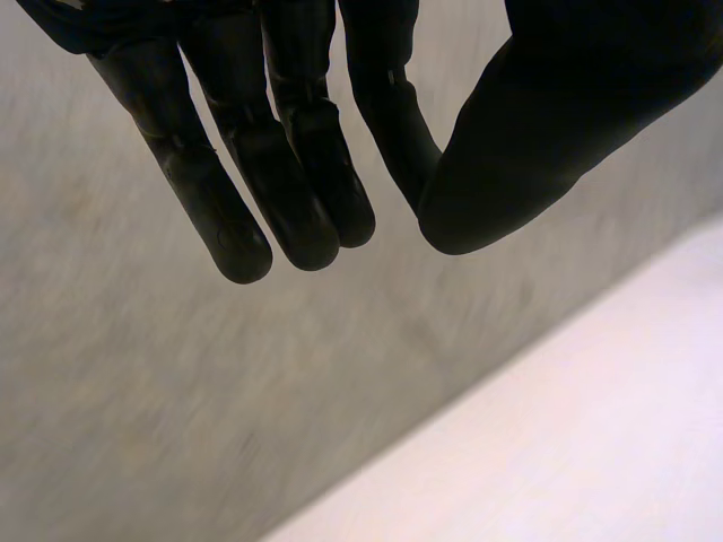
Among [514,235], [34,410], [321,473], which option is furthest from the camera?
[514,235]

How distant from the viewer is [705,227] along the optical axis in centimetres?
77.2

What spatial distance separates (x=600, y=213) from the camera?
2.351ft

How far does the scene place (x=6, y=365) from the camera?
41.2cm

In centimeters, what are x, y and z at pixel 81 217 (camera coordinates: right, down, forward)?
(-28.8, -5.9, 45.1)

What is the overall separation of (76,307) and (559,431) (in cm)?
47.4

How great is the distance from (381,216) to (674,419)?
372mm

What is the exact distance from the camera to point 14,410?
410 mm

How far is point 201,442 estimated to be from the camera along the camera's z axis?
46.3cm

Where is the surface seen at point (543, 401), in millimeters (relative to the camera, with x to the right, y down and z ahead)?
(188, 131, 458)

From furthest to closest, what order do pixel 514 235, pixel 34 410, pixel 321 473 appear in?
pixel 514 235 > pixel 321 473 > pixel 34 410

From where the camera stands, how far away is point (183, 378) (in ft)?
1.525

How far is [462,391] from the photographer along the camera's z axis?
0.581 metres

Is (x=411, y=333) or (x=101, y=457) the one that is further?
(x=411, y=333)

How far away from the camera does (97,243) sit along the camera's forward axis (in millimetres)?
453

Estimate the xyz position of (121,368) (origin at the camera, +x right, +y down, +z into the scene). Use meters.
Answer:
(-0.244, 0.095, 0.445)

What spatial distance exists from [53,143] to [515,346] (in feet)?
1.987

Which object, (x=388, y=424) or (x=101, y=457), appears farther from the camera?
(x=388, y=424)

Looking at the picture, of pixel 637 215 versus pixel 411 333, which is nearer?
pixel 411 333

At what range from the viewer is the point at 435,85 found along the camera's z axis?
633 millimetres

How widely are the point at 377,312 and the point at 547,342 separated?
0.250 m

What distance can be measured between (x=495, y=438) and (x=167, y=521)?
338mm

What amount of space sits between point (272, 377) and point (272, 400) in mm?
25
